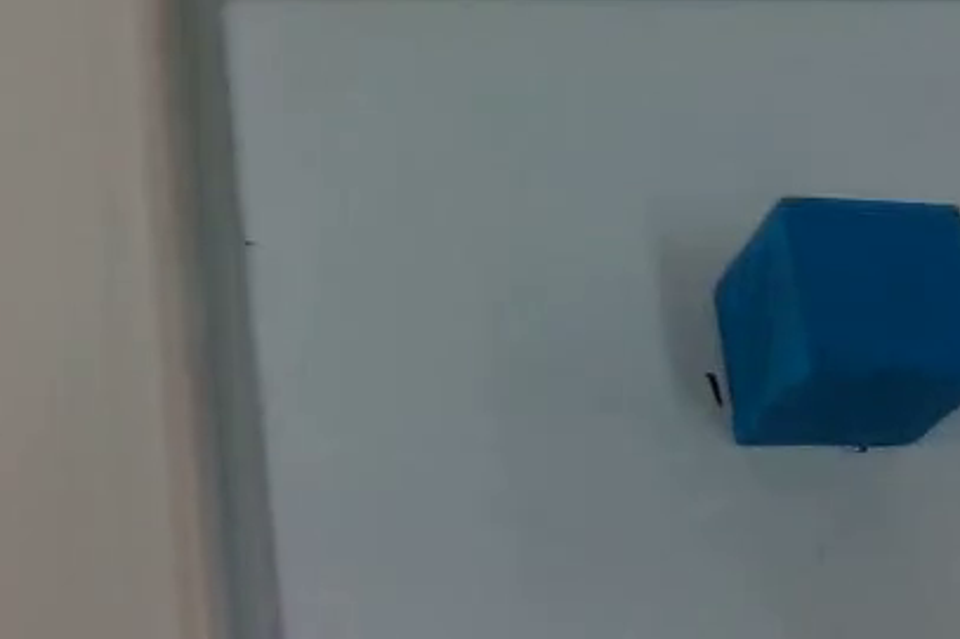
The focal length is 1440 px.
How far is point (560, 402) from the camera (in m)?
0.379
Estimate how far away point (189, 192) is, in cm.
38.5
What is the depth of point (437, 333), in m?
0.380
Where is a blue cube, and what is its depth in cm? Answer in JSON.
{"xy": [855, 324], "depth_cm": 34.9}
